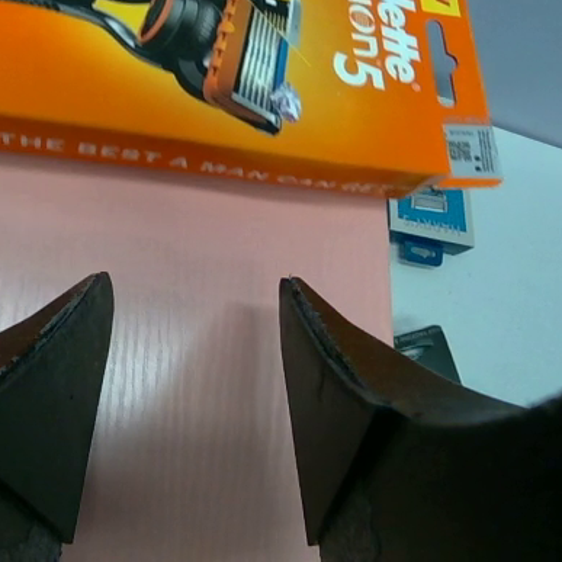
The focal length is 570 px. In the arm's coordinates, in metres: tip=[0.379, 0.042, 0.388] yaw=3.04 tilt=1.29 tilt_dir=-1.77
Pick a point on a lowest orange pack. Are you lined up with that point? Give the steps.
Lowest orange pack: pixel (179, 18)
Where the gripper would land if lowered vertically: (184, 296)
Offset right in the image ≈ -0.011 m
Offset up in the image ≈ 0.072 m
Image right, in the arm's axes = (cos(yaw), sin(yaw)) = (cos(3.04), sin(3.04)) = (-0.995, 0.101)
Image up, in the arm's axes = (-sin(yaw), cos(yaw)) = (-0.101, -0.995)
Move = offset right * image right + offset up * image up = -0.011 * (-0.995, 0.101) + 0.072 * (-0.101, -0.995) = (0.004, -0.073) m
Goal = tip + move = (0.379, 0.042) + (0.004, -0.073) = (0.383, -0.031) m
Length of the move = sqrt(0.004^2 + (-0.073)^2) = 0.073 m
Lined up (within 0.02 m)? 0.073 >= 0.02, so no
